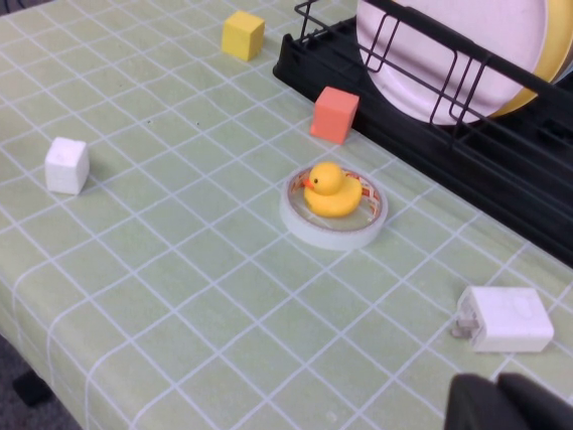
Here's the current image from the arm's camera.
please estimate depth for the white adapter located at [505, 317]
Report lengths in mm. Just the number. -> 443
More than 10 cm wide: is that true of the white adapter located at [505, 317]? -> nope
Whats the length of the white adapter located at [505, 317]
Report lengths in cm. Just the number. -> 6.8
